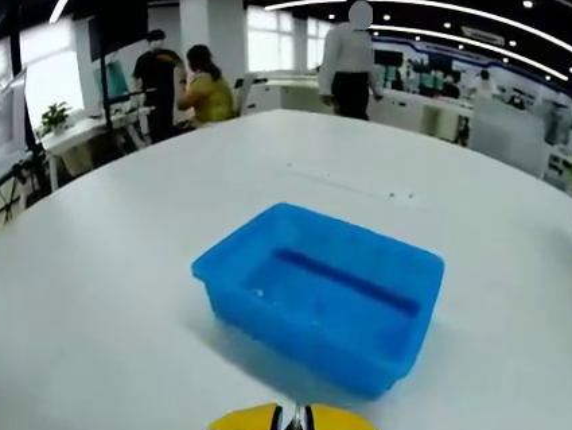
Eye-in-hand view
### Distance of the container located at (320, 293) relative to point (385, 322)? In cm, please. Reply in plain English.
Estimated: 6.3cm.

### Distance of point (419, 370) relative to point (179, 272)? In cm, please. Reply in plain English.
Estimated: 24.2cm.

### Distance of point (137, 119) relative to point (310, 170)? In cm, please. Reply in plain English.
Estimated: 196.7cm.

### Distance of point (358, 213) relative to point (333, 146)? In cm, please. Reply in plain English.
Estimated: 32.2cm.

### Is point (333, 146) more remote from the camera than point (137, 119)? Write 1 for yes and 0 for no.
0

